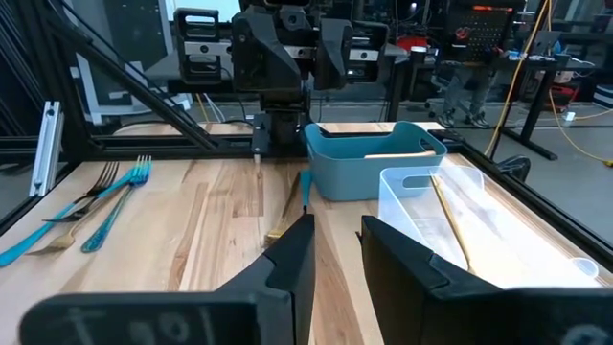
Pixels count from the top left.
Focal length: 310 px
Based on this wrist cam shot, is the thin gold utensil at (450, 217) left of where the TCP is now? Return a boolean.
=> false
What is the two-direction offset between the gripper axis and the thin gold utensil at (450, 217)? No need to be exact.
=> right by 0.17 m, then down by 0.14 m
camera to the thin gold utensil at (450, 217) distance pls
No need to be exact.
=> 0.40 m
